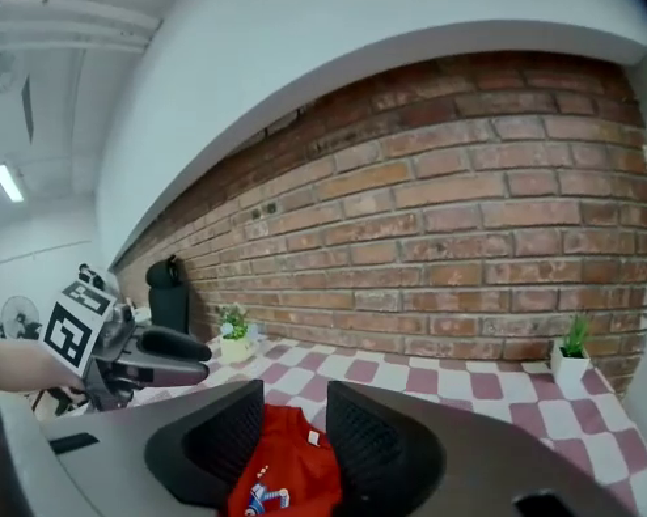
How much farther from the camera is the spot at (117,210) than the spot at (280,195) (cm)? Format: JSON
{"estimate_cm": 66.2}

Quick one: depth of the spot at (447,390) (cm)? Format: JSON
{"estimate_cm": 31.5}

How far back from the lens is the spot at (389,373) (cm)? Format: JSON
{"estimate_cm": 40.4}

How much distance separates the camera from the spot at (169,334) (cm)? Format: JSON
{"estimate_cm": 20.4}

